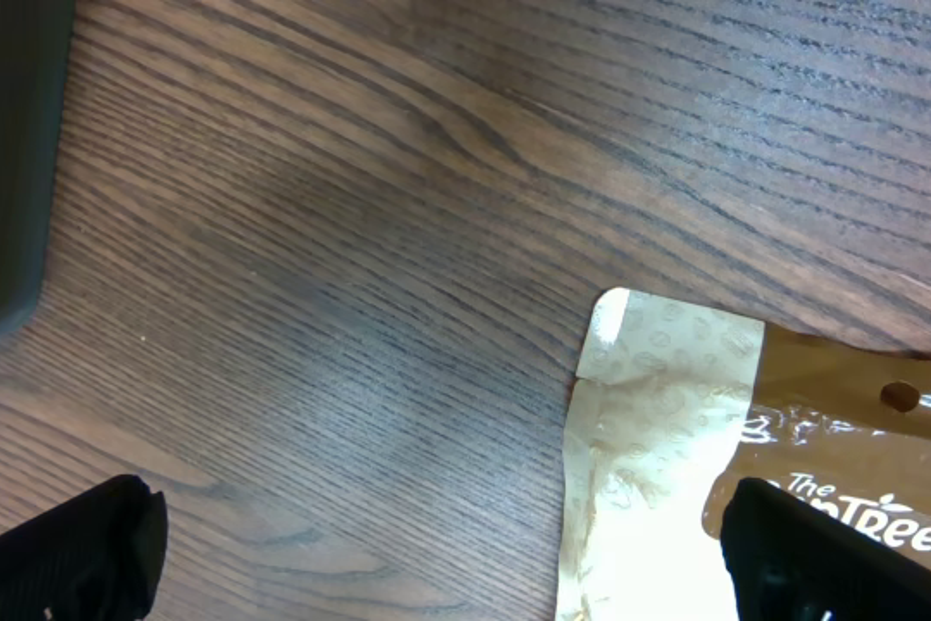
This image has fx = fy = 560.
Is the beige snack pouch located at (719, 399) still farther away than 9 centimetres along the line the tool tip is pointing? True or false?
false
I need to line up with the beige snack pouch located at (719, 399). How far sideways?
right: 8.4 centimetres
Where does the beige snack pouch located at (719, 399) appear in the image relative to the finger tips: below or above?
above
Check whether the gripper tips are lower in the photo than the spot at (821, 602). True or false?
false
